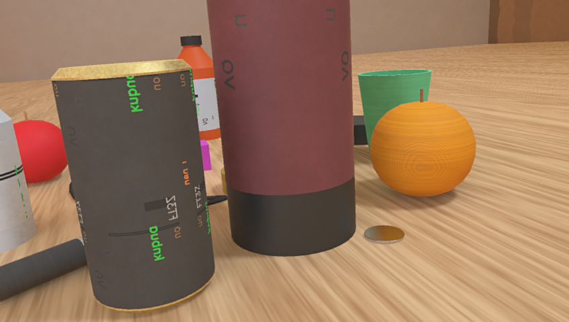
please estimate depth for the spot at pixel column 392, row 133
(Unit: cm) Number only. -> 33.2
Assess if the spot at pixel column 469, row 162 is at a larger distance from the camera than the spot at pixel column 309, row 128. -> yes
How far back from the lens is the battery at column 41, row 267, in cm? Number only. -> 25.2
How far off is the can at column 137, row 181 from whoever took this picture, in cm? Number only. -> 20.3
Quick one: depth of the coin at column 384, row 234, in cm? Number only. -> 28.9
Compare the depth of the spot at pixel column 486, row 157 and the spot at pixel column 163, row 208. Which is farther? -> spot at pixel column 486, row 157
Please determine how far apart the coin at column 384, row 234 and the battery at column 41, row 267 are. (Unit: cm) Number only. -> 20.7
Quick one: depth of the spot at pixel column 94, row 175, in cm? Number only. -> 20.2
